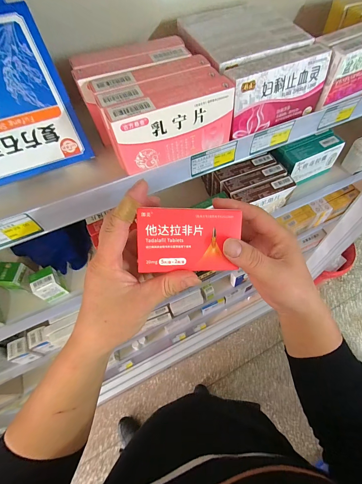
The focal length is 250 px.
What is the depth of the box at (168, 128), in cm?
28.1
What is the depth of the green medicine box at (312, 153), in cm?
55.8
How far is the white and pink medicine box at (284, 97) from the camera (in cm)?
32.0
